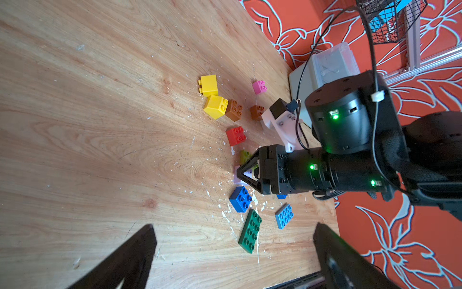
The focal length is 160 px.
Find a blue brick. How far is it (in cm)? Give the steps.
Location: (239, 199)
Endpoints: (232, 205), (249, 194)
Span in the image = √((249 - 232)² + (205 - 194)²) = 20 px
Physical span ≈ 3.7 cm
Depth = focal length × physical span / span in the image = 160 × 3.7 / 20 = 29.6 cm
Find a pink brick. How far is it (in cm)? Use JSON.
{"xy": [259, 84], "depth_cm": 44.5}
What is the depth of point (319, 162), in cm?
21.7
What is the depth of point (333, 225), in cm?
62.9
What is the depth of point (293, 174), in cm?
24.1
